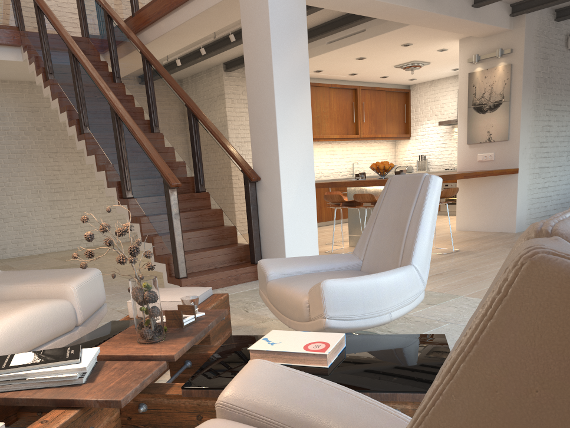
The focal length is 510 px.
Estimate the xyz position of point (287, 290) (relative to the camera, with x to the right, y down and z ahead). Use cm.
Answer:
(1, 43, 289)

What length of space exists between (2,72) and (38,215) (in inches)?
89.9

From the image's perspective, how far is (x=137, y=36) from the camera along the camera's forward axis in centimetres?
711

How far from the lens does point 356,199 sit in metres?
6.51

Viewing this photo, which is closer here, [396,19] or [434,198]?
[434,198]

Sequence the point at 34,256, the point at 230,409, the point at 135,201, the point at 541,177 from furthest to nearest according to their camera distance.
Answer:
1. the point at 34,256
2. the point at 541,177
3. the point at 135,201
4. the point at 230,409

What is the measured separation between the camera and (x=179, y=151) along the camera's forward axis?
21.3 ft

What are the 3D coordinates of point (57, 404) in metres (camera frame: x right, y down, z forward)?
(-0.75, 0.62, 1.60)

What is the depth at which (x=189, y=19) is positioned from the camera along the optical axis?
6.49 m

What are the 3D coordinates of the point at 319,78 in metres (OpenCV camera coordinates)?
(0.67, -2.56, 10.61)

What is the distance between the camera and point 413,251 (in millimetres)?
2870

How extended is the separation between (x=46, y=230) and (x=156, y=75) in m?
4.16

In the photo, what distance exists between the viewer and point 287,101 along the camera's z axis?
16.9 ft

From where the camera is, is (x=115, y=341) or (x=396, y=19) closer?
(x=115, y=341)

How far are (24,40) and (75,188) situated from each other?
268 cm

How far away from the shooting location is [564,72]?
8.25 m

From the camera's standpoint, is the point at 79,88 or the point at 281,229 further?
the point at 79,88

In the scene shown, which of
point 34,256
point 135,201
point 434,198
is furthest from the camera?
point 34,256

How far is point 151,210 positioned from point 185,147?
4.46 feet

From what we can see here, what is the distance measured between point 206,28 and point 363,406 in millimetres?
6432

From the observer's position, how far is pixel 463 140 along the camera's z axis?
8245mm

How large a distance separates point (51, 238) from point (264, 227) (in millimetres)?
5584

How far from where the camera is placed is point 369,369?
1.78m
